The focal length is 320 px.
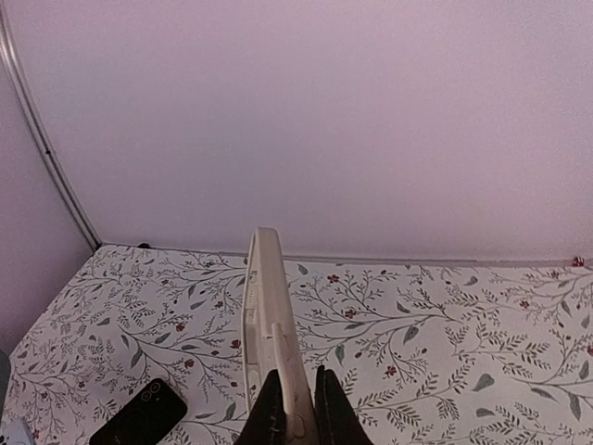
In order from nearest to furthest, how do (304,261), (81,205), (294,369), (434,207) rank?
1. (294,369)
2. (434,207)
3. (304,261)
4. (81,205)

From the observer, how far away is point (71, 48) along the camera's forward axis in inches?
16.73

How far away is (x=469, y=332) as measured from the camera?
356 mm

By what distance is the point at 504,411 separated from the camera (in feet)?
0.846

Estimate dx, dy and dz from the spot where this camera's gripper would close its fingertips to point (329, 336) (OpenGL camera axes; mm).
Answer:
(41, -103, -310)

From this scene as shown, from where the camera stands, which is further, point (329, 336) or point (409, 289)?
point (409, 289)

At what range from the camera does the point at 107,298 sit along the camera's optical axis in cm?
54.0

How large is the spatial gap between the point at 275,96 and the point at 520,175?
361 mm

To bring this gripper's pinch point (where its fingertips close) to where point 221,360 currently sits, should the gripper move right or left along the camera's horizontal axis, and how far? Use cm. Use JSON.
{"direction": "left", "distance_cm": 10.6}

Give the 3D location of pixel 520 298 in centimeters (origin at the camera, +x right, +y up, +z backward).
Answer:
(32.4, -11.2, -37.3)

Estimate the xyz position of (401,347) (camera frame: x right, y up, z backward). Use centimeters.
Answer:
(13.2, -16.1, -36.7)

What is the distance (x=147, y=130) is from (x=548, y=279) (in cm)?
70.9

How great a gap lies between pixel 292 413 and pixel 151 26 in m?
0.509

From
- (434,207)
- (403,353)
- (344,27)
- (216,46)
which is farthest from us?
(434,207)

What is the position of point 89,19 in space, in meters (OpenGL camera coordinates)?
(-0.359, 0.346, -0.385)

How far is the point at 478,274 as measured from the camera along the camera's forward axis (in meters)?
0.429

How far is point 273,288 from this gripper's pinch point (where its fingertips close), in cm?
3.7

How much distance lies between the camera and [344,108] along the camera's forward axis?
391 millimetres

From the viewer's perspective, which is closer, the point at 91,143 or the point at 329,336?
the point at 329,336

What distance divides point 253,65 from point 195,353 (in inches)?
16.15

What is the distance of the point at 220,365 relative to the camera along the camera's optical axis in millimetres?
391

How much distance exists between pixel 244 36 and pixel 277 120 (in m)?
0.128

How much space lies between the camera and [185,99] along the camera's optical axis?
1.449ft

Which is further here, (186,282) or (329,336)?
(186,282)

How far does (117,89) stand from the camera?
1.505ft

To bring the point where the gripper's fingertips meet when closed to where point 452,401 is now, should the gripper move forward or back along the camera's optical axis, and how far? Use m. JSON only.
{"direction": "forward", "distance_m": 0.196}

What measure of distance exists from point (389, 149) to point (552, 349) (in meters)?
0.354
